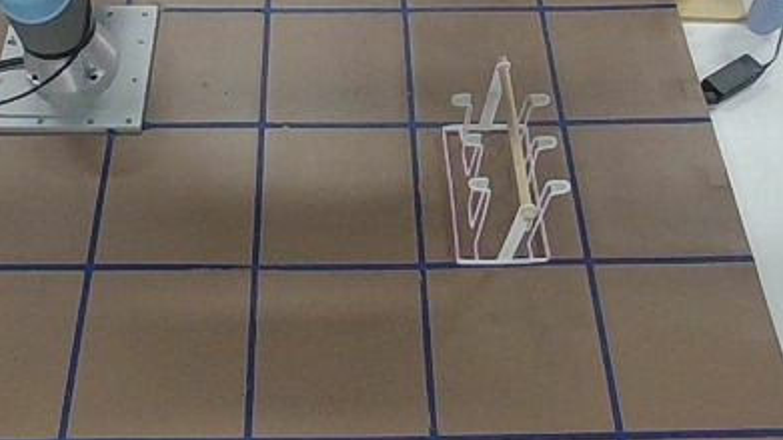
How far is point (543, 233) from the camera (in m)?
1.080
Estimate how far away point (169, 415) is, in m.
0.962
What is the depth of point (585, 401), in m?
0.967
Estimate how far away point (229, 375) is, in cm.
98.7
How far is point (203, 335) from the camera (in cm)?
101.4
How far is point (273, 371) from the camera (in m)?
0.989
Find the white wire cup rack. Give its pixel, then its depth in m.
(499, 199), 1.110 m
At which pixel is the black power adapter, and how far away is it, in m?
(729, 79), 1.284 m
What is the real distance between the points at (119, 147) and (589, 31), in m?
0.816
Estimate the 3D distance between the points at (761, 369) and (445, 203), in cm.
47.5
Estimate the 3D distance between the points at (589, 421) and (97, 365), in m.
0.657
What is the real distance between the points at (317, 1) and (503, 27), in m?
0.329
